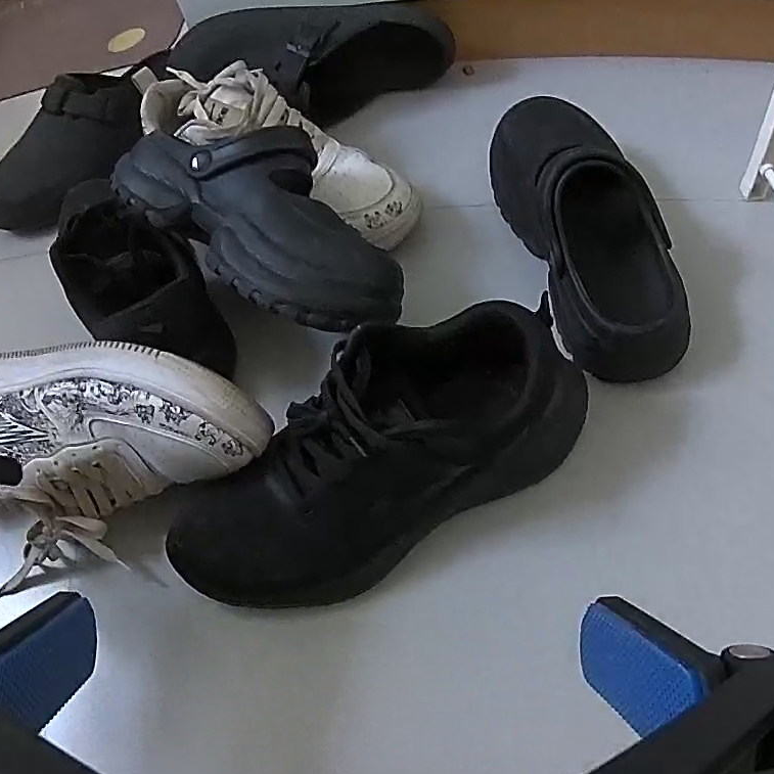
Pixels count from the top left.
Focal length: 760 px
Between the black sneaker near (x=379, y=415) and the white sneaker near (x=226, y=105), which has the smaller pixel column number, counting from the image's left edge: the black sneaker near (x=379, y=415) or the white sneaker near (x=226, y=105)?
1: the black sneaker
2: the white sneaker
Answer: 2
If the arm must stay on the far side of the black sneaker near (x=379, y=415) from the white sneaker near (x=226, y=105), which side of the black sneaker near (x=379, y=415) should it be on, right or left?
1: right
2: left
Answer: 1
